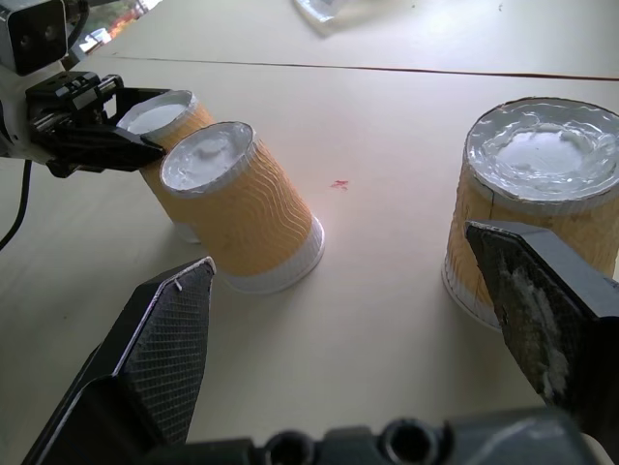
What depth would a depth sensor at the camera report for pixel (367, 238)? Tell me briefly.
Estimated at 241 millimetres.
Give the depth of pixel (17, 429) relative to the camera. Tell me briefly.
Depth: 223 millimetres.
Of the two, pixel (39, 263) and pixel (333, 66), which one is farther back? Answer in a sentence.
I think pixel (333, 66).
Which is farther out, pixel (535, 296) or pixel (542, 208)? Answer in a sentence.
That would be pixel (542, 208).
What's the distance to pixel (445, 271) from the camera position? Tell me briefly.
208 millimetres from the camera.
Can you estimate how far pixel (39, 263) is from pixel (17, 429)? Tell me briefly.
135 millimetres
